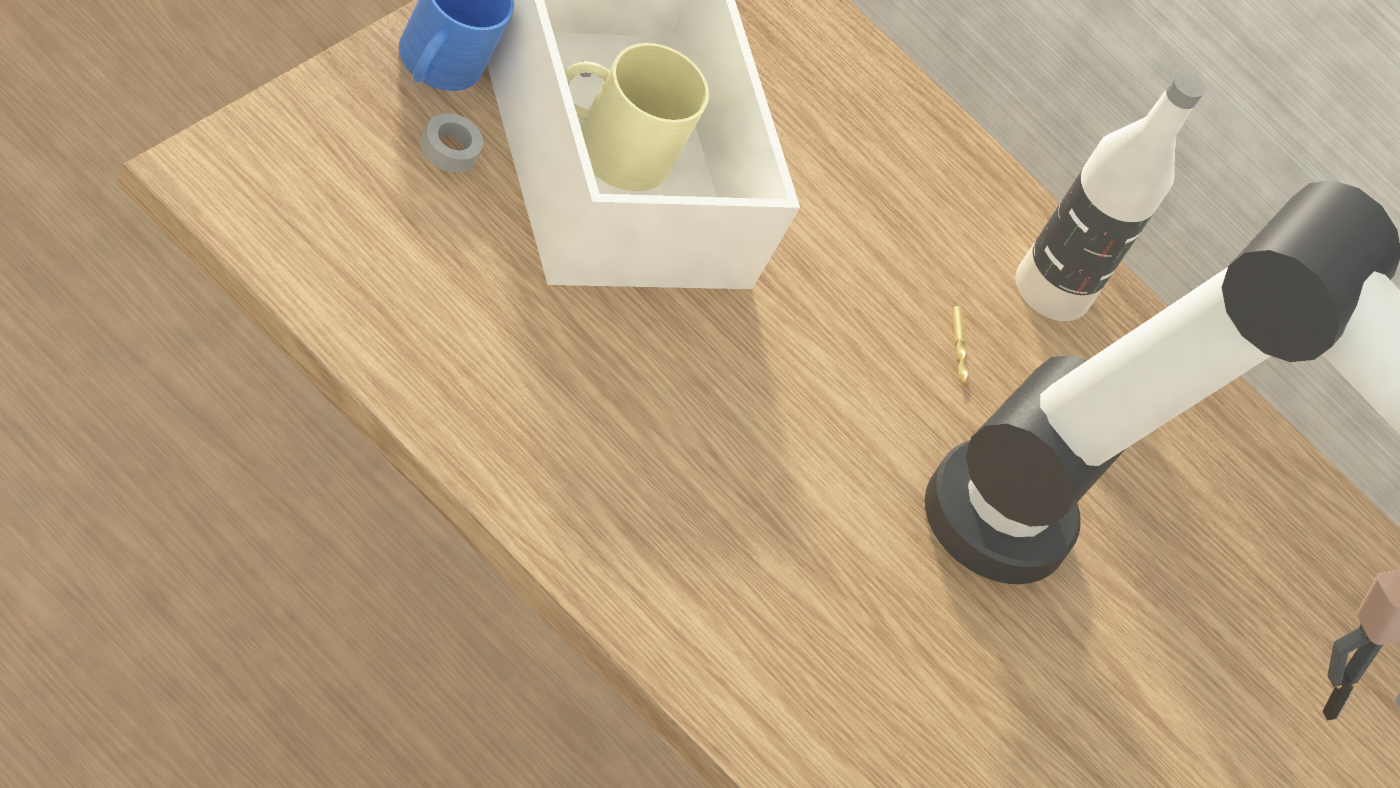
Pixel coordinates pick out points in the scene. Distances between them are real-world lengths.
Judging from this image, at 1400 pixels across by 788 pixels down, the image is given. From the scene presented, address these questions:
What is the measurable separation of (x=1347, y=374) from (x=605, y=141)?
767mm

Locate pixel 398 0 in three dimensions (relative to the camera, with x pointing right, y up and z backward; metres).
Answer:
(-0.341, 0.445, -5.519)

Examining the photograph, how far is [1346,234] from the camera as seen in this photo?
12.933 feet

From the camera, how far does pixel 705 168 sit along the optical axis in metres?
4.465

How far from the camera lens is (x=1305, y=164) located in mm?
4753

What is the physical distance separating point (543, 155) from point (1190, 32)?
0.776m

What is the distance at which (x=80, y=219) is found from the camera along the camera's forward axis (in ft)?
16.941

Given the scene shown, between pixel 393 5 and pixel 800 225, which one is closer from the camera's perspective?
pixel 800 225

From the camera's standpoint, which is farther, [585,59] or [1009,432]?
[585,59]

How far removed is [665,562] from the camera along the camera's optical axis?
13.693 feet

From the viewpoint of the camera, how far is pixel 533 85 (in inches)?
171.24

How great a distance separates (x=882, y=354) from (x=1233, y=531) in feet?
1.175

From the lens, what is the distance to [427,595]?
502.8 cm

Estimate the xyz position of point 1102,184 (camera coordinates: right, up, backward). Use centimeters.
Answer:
(36.1, 18.8, -438.4)

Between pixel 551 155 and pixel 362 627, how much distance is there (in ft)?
2.719

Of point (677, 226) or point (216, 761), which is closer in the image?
point (677, 226)

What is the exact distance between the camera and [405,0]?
18.121 ft
